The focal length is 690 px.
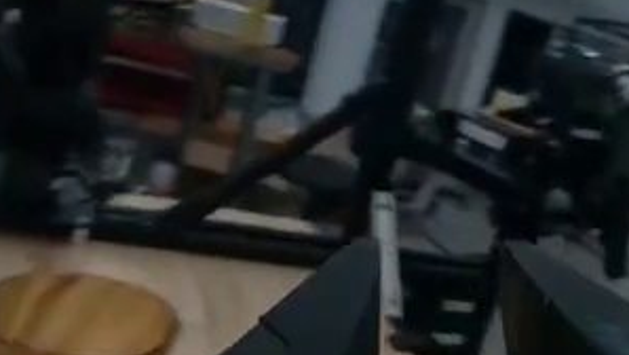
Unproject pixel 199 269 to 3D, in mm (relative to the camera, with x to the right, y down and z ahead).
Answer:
(-118, 96, 737)

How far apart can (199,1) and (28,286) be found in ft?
7.270

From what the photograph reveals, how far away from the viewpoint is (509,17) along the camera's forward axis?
16.577 feet

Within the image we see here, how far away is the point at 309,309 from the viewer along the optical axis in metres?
0.079

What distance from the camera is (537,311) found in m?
0.085

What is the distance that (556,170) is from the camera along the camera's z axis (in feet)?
2.618

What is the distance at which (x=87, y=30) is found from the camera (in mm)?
574

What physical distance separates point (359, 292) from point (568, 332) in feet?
0.081

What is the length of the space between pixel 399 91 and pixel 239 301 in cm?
30.0

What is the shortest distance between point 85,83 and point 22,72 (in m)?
0.055

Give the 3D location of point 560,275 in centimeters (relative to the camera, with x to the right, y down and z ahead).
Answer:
(3.3, 1.3, 8.8)

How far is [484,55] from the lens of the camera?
503.7cm

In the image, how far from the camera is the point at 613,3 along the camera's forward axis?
16.481ft

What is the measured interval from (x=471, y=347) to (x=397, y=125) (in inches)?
11.97

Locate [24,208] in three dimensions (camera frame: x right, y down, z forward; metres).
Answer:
(-0.284, 0.030, 0.712)

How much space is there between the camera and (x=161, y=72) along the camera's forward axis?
371.8 cm

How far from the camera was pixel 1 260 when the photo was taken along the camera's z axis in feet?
2.125
